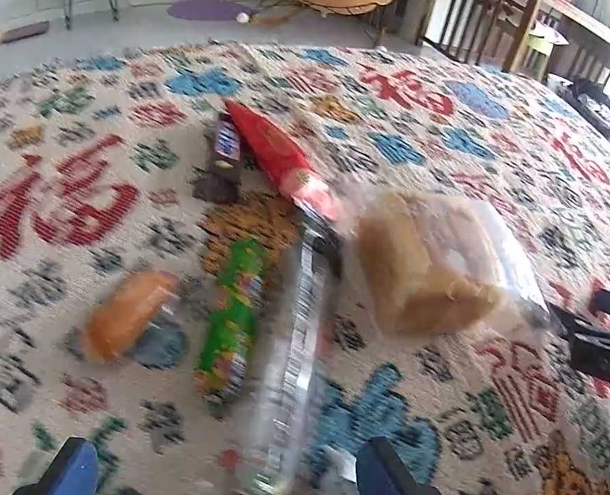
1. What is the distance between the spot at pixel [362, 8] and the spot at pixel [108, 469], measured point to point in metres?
1.99 meters
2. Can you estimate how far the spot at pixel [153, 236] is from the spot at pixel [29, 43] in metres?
2.25 meters
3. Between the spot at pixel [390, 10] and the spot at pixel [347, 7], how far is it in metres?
0.77 meters
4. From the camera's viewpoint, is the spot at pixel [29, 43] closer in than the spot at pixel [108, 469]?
Nope
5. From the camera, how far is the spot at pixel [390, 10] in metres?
2.26 meters
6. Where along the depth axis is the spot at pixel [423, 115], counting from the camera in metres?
0.44 meters
